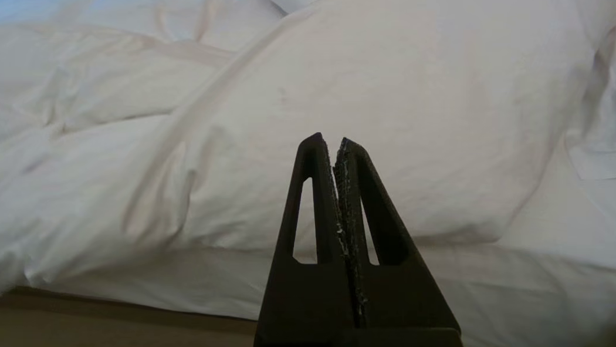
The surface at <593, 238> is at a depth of 38.2 centimeters.
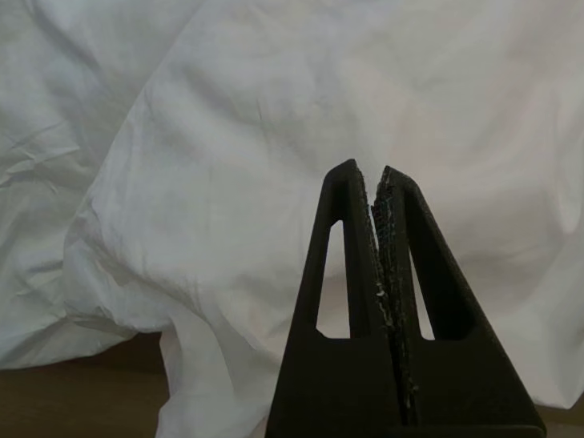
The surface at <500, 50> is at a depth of 21.5 centimeters.
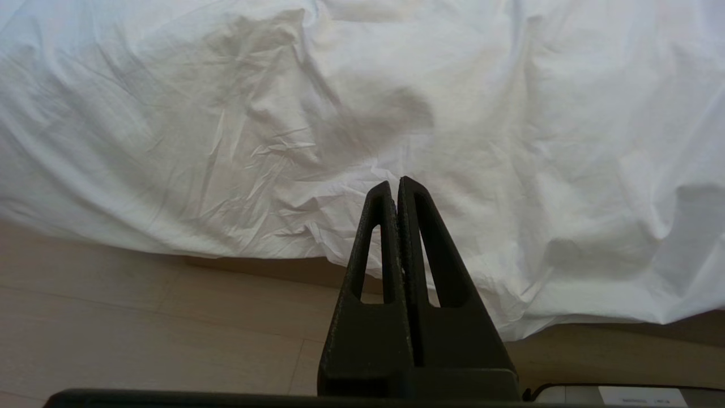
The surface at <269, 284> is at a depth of 85.7 centimeters.
